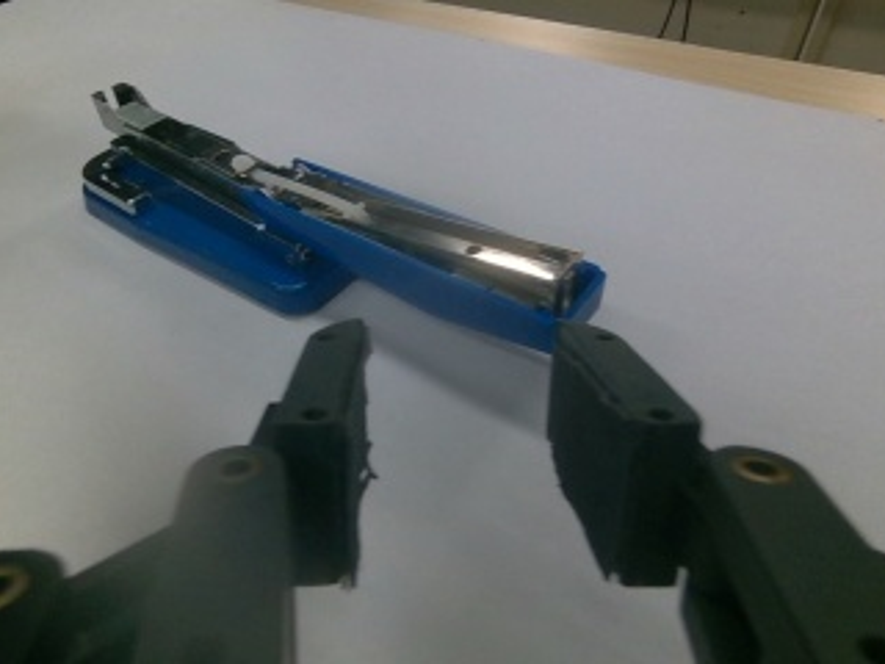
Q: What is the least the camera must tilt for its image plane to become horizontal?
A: 44 deg
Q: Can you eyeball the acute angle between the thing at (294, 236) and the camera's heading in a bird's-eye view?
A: 53 deg
